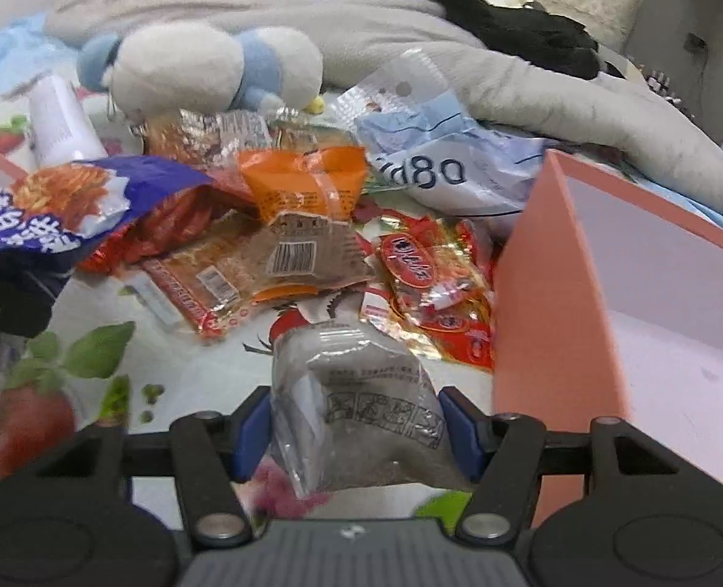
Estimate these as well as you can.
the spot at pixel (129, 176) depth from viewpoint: 0.171 meters
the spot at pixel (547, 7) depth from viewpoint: 1.474 meters
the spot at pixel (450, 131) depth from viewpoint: 0.473 meters
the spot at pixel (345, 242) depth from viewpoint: 0.304 meters
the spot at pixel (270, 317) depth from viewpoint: 0.290 meters
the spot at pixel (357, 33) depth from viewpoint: 0.546 meters
